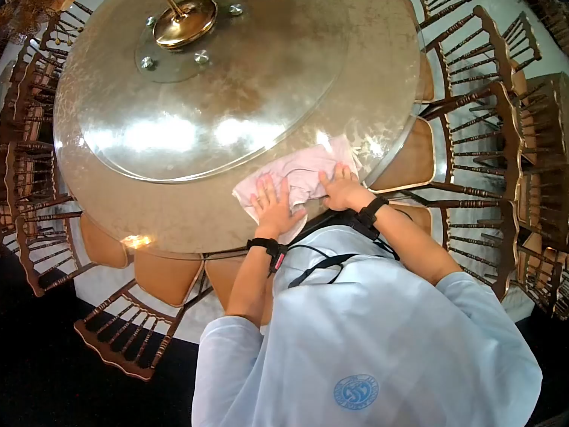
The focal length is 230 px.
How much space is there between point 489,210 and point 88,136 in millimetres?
2532

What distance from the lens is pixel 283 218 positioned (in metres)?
0.534

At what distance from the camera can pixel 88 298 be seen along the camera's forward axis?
114.7cm

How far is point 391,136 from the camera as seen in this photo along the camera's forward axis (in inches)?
22.21

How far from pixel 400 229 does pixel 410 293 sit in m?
0.132

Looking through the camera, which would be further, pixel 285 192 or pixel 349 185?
pixel 285 192

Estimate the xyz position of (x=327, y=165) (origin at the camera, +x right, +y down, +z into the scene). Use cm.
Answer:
(10.6, -11.8, 56.2)

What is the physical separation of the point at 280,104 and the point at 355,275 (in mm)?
458

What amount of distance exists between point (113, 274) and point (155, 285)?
761mm

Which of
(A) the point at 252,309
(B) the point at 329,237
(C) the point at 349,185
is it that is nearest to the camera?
(A) the point at 252,309

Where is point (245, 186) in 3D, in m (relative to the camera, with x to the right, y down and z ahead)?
(-0.098, -0.068, 0.579)

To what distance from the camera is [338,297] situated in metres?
0.325

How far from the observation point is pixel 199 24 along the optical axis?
1.632ft

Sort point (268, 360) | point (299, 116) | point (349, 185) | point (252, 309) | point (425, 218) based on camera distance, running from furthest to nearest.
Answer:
1. point (425, 218)
2. point (299, 116)
3. point (349, 185)
4. point (252, 309)
5. point (268, 360)

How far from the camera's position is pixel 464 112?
1230 mm

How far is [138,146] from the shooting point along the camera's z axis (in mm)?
567

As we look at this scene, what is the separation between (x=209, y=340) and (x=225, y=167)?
0.428 meters

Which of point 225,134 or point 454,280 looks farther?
point 225,134

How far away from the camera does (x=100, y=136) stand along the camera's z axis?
0.551 m

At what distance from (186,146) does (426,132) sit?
95.5cm

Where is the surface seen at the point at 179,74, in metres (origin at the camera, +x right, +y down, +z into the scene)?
(-0.316, -0.418, 0.554)

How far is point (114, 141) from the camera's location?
557 millimetres

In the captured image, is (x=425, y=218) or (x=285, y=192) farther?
(x=425, y=218)
